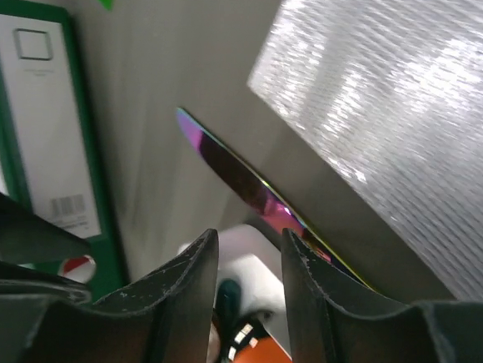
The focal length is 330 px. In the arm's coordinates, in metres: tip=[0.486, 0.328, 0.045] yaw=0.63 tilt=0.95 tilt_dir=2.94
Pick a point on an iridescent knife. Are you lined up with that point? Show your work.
Iridescent knife: at (228, 166)
Where the gripper would land if lowered straight down: (278, 224)
Error right in the picture ≈ -0.037 m
Error up in the picture ≈ 0.024 m
Picture right, in the arm's axes = (cos(yaw), sin(yaw)) = (cos(0.63), sin(0.63)) = (0.808, 0.589)
Picture up, in the arm's axes = (-sin(yaw), cos(yaw)) = (-0.589, 0.808)
Move = error right × picture right + error up × picture up = -0.037 × (0.808, 0.589) + 0.024 × (-0.589, 0.808) = (-0.044, -0.002) m
Goal = tip + move = (0.486, 0.328) + (-0.044, -0.002) = (0.442, 0.326) m
Length of the move = √((-0.044)² + (-0.002)²) = 0.044 m
Lined up (within 0.02 m)? 0.044 ≥ 0.02, so no
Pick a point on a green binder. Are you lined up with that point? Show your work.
Green binder: at (51, 164)
Where the gripper would land if lowered straight down: (278, 224)
Error right in the picture ≈ -0.219 m
Error up in the picture ≈ 0.010 m
Picture right, in the arm's axes = (cos(yaw), sin(yaw)) = (cos(0.63), sin(0.63)) = (0.808, 0.589)
Picture up, in the arm's axes = (-sin(yaw), cos(yaw)) = (-0.589, 0.808)
Move = error right × picture right + error up × picture up = -0.219 × (0.808, 0.589) + 0.010 × (-0.589, 0.808) = (-0.183, -0.121) m
Goal = tip + move = (0.486, 0.328) + (-0.183, -0.121) = (0.303, 0.207) m
Length of the move = √((-0.183)² + (-0.121)²) = 0.219 m
Lined up (within 0.02 m)? 0.219 ≥ 0.02, so no
